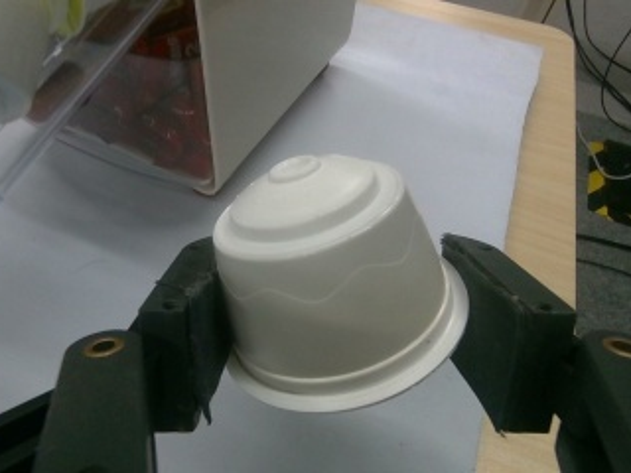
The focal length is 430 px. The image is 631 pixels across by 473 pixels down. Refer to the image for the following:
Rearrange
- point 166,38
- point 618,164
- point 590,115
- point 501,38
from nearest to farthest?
point 166,38
point 501,38
point 618,164
point 590,115

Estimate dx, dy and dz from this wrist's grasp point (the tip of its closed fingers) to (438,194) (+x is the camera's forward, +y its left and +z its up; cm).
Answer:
(11.2, -6.0, 2.8)

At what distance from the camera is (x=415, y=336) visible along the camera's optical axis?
0.077m

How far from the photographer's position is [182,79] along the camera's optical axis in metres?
0.144

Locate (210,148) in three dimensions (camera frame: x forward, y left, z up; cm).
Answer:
(16.6, 4.1, 3.4)

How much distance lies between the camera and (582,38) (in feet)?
5.209

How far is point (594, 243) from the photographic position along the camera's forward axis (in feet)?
3.574

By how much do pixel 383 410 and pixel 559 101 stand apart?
0.909 feet

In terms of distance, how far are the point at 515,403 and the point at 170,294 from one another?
62 millimetres

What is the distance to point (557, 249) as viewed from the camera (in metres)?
0.232

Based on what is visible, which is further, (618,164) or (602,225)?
(618,164)

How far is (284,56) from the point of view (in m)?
0.193

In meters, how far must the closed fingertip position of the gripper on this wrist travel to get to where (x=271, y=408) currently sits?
0.069

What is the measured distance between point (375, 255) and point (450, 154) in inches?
7.48

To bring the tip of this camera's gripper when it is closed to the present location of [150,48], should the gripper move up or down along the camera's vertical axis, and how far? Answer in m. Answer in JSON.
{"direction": "up", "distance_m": 0.069}

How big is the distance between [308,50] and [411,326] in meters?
0.181

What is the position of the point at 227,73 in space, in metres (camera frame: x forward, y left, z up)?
(0.154, 0.032, 0.059)

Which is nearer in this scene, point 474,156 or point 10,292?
point 10,292

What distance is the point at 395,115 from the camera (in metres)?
0.261

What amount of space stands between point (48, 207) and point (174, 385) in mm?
165

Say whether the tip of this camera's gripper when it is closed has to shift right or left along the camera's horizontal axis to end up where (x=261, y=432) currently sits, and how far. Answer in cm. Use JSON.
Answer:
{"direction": "left", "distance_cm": 2.2}

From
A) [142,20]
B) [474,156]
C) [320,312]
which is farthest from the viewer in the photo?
[474,156]

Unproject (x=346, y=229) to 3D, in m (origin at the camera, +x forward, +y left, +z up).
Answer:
(0.072, -0.005, 0.001)

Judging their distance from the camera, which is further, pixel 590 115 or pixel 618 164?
pixel 590 115

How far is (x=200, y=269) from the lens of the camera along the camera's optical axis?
0.082 meters

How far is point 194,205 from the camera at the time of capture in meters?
0.203

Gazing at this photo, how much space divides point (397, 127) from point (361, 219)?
0.641 ft
